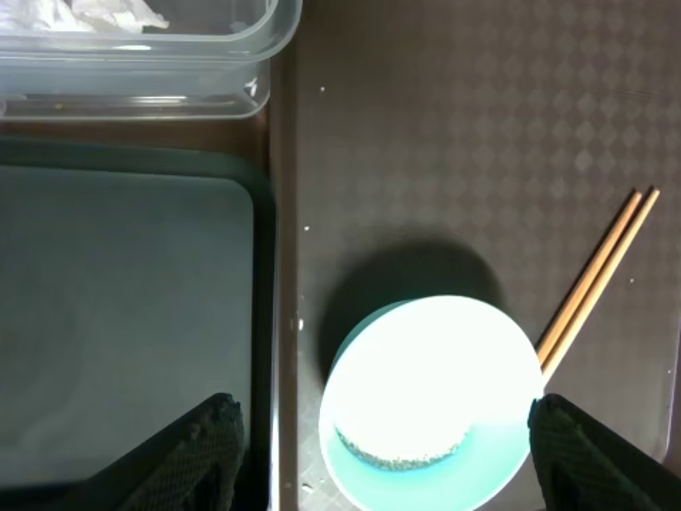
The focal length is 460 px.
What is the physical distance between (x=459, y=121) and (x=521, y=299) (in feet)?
0.38

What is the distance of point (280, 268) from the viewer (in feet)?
0.82

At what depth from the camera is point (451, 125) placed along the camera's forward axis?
262 mm

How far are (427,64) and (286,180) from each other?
0.336 feet

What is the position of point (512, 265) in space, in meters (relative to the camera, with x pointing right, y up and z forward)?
(0.107, -0.006, 0.279)

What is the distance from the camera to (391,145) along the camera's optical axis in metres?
0.26

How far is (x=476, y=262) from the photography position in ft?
0.90

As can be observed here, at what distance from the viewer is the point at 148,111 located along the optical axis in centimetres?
23.3

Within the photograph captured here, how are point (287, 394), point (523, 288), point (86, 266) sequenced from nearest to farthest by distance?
1. point (86, 266)
2. point (287, 394)
3. point (523, 288)

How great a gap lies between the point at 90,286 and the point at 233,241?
7.1 cm

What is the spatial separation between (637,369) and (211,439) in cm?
32.5

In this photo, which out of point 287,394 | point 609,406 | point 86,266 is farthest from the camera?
point 609,406

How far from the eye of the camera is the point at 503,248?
0.28m

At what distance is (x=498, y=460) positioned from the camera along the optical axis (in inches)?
9.97

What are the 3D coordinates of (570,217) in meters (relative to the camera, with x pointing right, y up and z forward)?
(0.148, 0.025, 0.283)

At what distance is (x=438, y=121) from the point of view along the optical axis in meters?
0.26

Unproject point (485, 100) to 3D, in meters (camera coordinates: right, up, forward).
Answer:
(0.086, 0.091, 0.264)

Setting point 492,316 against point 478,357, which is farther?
point 478,357

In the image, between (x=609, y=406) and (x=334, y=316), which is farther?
(x=609, y=406)

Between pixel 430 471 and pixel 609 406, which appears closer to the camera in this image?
pixel 430 471

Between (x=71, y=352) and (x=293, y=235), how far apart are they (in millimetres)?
122

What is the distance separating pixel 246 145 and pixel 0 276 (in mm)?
129

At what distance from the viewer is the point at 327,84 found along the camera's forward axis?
0.25 metres
